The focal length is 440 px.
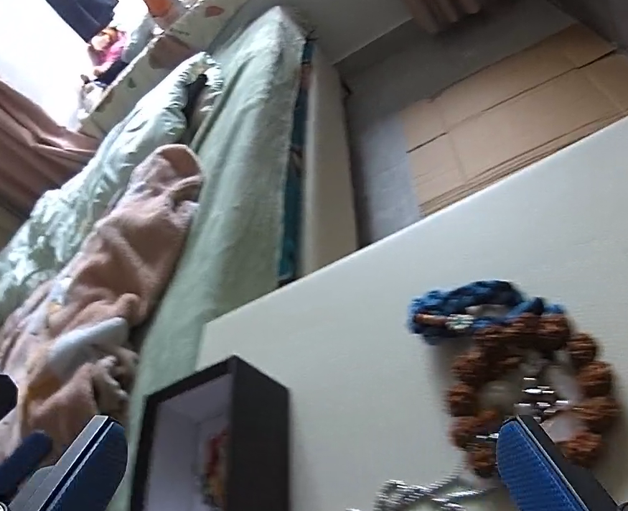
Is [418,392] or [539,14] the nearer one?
[418,392]

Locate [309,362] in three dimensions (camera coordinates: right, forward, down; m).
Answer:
(-0.003, 0.326, 0.080)

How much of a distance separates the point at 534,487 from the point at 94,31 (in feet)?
8.083

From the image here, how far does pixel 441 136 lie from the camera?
1.155m

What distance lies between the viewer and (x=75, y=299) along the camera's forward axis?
0.565m

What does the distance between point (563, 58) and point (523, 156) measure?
1.329ft

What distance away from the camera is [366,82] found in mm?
1643

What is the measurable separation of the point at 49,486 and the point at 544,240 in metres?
0.278

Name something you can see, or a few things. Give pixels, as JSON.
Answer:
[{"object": "blue bracelet", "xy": [476, 306]}, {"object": "brown bracelet", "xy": [540, 392]}, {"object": "box", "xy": [217, 457]}]

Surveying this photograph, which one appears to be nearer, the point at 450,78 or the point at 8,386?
the point at 8,386

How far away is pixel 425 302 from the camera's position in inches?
10.67

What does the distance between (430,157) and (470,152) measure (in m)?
0.122

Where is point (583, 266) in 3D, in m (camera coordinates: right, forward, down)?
(0.158, 0.225, 0.004)

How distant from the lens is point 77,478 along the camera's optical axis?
74mm

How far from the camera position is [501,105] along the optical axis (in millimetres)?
1071

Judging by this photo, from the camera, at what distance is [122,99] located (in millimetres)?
1805

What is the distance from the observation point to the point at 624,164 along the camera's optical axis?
23.8 cm

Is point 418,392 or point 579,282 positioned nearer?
point 579,282
